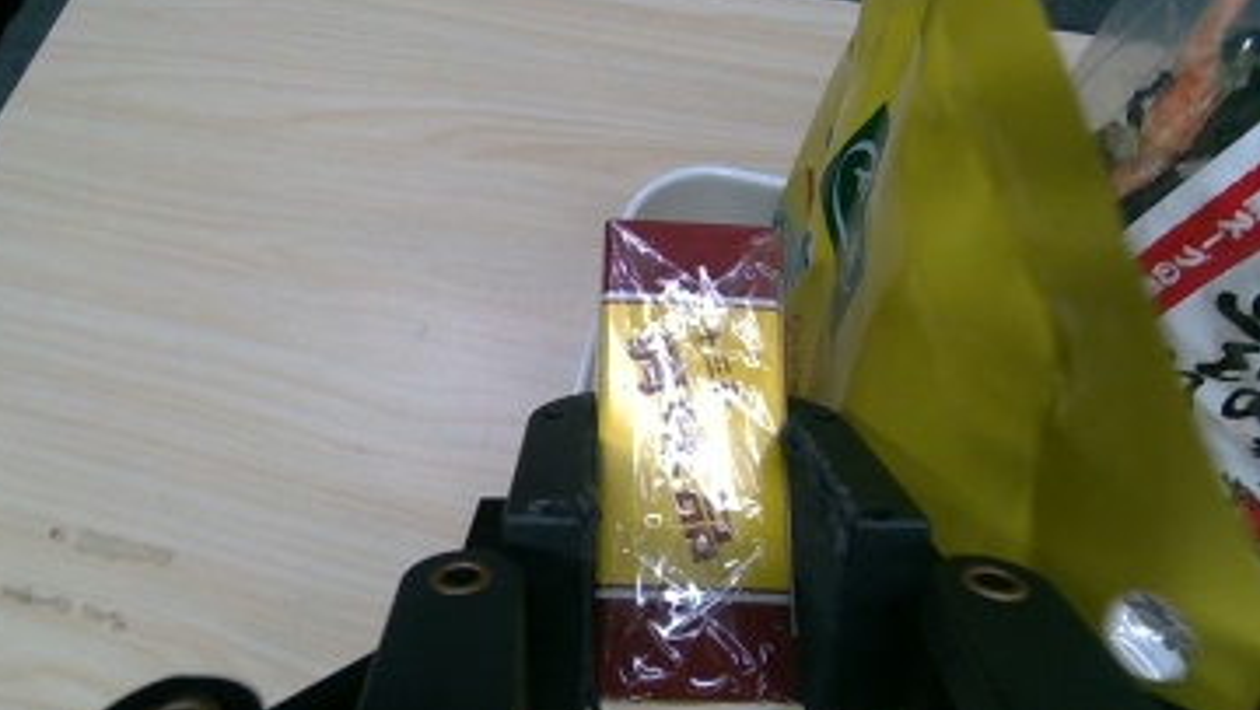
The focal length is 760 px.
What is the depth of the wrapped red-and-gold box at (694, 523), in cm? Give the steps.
Physical size ~ 6.5 cm
Edge pixels: (694, 225), (694, 701)
Size in the image = 701 - 225 = 476 px
Distance = focal length * physical size / size in the image = 760 * 6.5 / 476 = 10.4 cm
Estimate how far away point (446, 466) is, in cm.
28.7
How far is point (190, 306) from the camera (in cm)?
31.4
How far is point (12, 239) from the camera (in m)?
0.33
